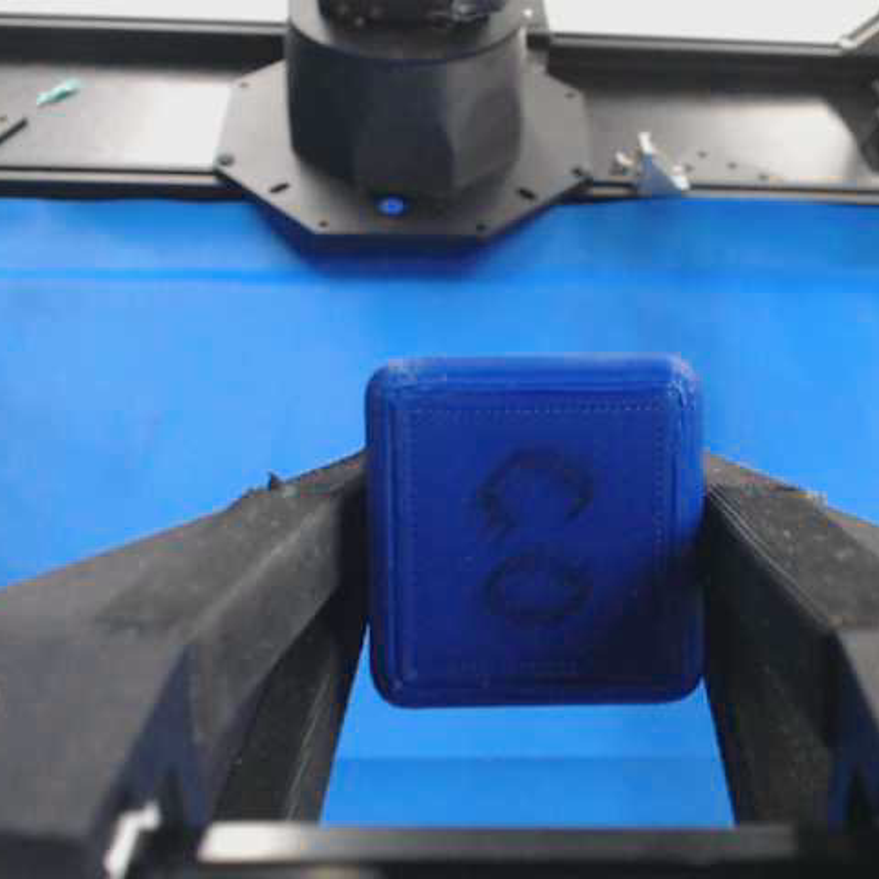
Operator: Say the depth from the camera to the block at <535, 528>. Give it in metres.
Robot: roughly 0.135 m
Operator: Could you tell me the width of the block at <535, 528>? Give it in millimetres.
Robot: roughly 38 mm
